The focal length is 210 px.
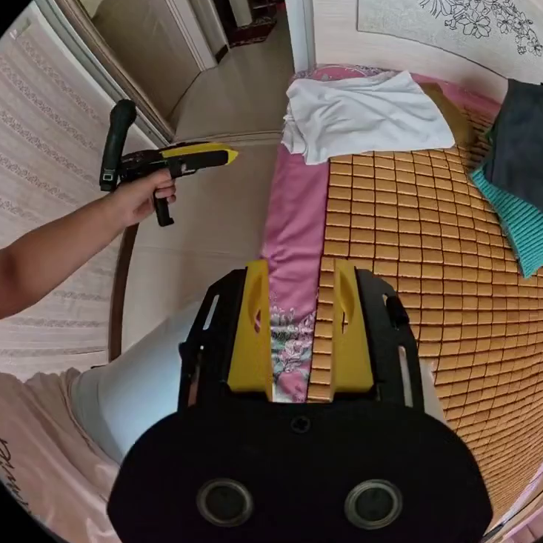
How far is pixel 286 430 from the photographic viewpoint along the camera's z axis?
45mm

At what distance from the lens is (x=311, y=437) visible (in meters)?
0.042

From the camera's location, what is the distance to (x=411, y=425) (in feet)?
0.126

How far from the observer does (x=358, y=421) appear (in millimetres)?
43

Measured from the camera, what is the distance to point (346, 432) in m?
0.042

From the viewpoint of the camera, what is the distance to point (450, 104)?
326 mm
